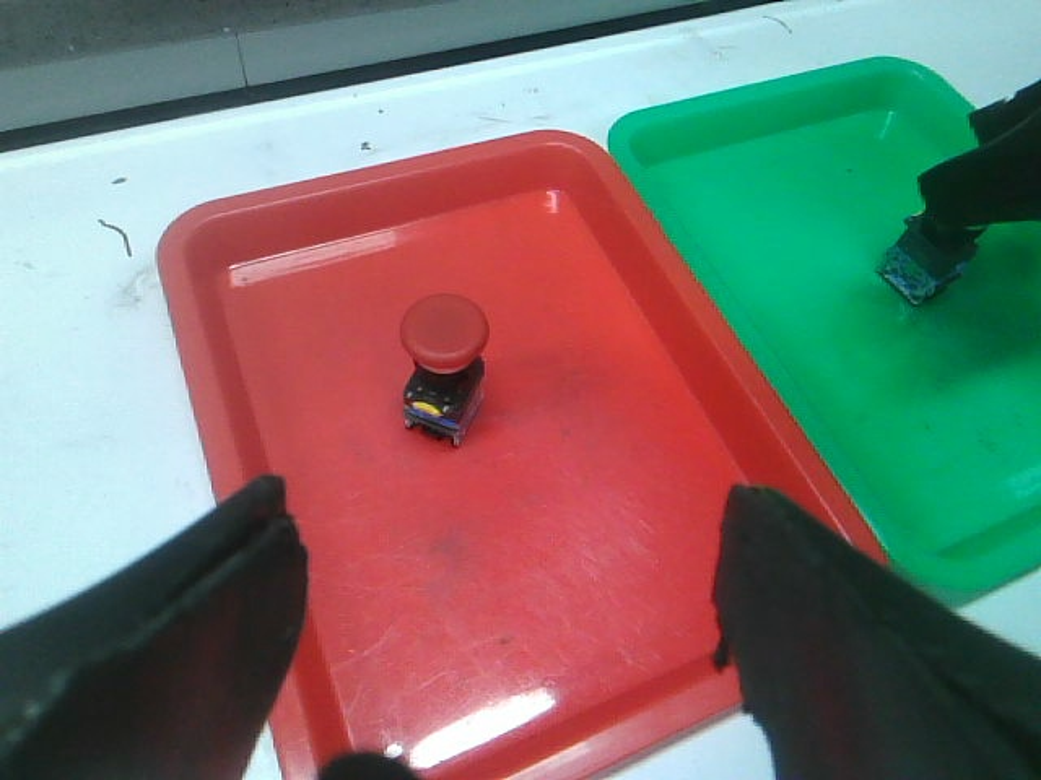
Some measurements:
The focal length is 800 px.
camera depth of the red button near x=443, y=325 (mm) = 341
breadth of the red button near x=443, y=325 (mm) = 37
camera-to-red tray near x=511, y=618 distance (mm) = 346
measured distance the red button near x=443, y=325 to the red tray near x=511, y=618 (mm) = 130
